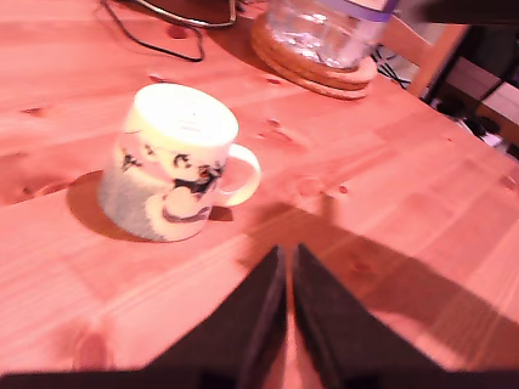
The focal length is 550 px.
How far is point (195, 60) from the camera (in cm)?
64.4
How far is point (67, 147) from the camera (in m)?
0.425
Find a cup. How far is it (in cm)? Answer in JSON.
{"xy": [159, 187], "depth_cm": 35.4}
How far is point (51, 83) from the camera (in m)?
0.489
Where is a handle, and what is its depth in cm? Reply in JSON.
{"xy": [227, 197], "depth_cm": 42.4}
